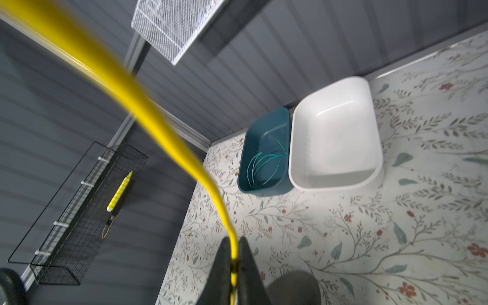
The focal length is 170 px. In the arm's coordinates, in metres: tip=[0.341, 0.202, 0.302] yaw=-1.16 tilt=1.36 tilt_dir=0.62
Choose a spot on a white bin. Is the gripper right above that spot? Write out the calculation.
White bin: at (336, 155)
Spot straight below the gripper: (379, 301)
Offset right in the image ≈ 0.045 m, after correcting for the viewing angle (in raw pixels, the point is left of the landing spot)
Offset up in the image ≈ 0.231 m
Image right, in the arm's axes = (cos(yaw), sin(yaw)) = (cos(-1.16), sin(-1.16)) = (0.399, -0.917)
Image up, in the arm's axes = (-sin(yaw), cos(yaw)) = (0.917, 0.399)
Move = offset right × image right + offset up × image up = 0.045 × (0.399, -0.917) + 0.231 × (0.917, 0.399) = (0.230, 0.051) m
Goal = tip + move = (0.341, 0.202) + (0.230, 0.051) = (0.571, 0.253) m
Distance to move = √(0.230² + 0.051²) = 0.236 m
Lined up (within 0.02 m)? 0.236 ≥ 0.02, so no
